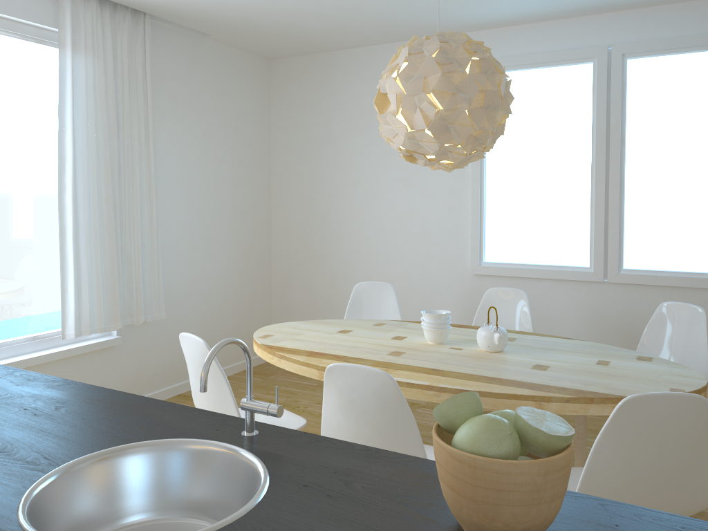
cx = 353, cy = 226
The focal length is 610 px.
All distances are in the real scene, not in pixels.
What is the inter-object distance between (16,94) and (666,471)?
366 centimetres

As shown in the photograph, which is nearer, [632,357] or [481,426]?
[481,426]

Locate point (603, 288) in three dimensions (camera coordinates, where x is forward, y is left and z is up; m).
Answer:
(4.17, -1.70, -0.42)

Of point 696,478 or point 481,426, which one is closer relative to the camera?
point 481,426

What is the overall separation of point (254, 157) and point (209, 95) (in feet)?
2.34

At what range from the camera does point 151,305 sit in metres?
4.21

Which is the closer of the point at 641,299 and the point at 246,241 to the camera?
the point at 641,299

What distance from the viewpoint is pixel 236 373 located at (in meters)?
5.12

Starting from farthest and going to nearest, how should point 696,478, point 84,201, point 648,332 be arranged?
1. point 84,201
2. point 648,332
3. point 696,478

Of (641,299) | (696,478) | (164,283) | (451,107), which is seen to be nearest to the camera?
(696,478)

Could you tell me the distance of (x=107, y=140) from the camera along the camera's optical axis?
152 inches

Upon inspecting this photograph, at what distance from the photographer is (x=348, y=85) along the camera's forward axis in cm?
509

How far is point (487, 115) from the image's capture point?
265cm

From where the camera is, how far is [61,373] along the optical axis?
372 cm

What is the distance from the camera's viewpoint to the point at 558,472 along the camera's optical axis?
834 mm

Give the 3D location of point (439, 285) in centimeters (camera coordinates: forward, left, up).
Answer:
(475, -66, -46)

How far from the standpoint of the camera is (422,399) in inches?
94.2

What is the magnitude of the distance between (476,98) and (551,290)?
85.9 inches

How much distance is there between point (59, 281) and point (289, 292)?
2089 mm

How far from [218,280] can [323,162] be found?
1.32m

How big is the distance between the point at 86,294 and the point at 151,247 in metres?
0.61

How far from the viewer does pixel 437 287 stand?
4.76 metres

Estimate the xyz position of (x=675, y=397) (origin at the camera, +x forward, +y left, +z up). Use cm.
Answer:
(172, -91, -48)
